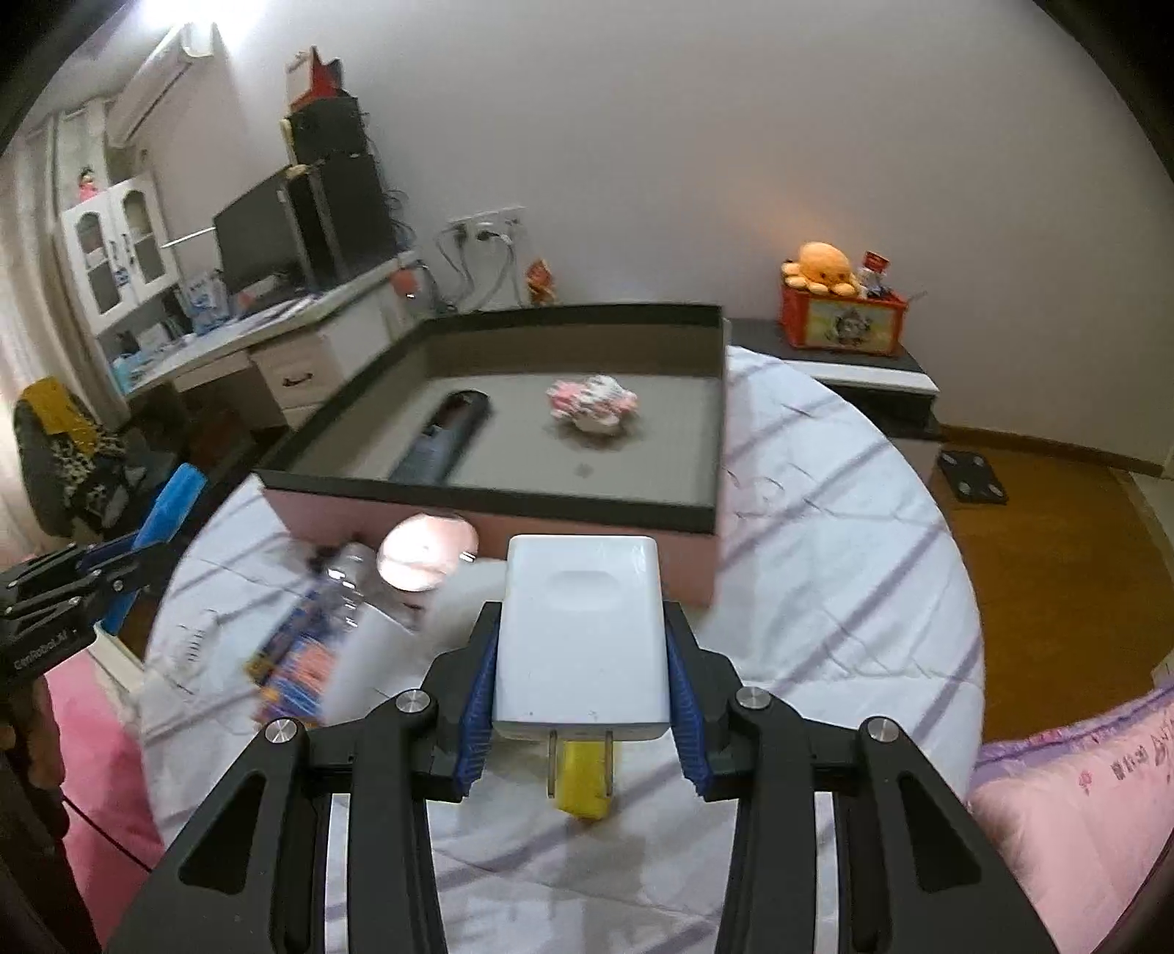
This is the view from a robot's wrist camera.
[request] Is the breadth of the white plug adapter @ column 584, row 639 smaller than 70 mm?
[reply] yes
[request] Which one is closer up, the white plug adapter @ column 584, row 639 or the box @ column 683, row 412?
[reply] the white plug adapter
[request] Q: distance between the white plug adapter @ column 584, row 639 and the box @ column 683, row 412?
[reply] 241 mm
